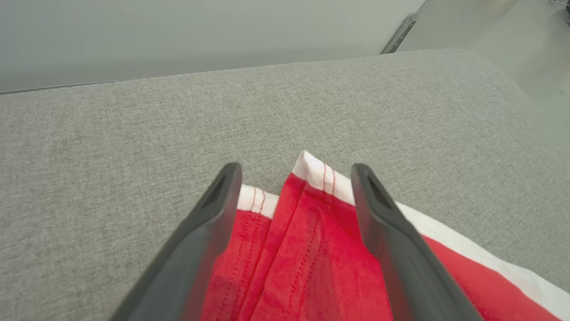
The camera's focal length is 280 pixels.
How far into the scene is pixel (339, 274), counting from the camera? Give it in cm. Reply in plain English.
As far as I can tell, pixel (339, 274) is 13.0 cm from the camera.

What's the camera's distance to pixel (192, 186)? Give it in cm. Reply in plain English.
Measured from the camera, pixel (192, 186) is 13.9 cm away.

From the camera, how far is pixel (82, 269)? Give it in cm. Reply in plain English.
The photo places pixel (82, 269) at a depth of 10.7 cm.

